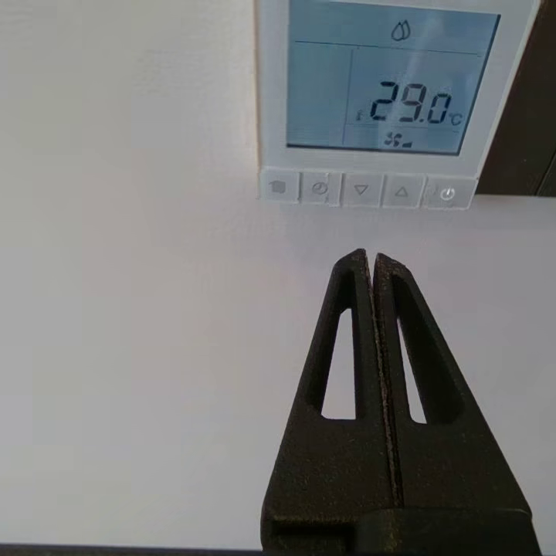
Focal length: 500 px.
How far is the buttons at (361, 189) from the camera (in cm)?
19.7
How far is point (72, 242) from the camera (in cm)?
21.3
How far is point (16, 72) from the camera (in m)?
0.160
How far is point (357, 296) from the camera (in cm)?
11.0
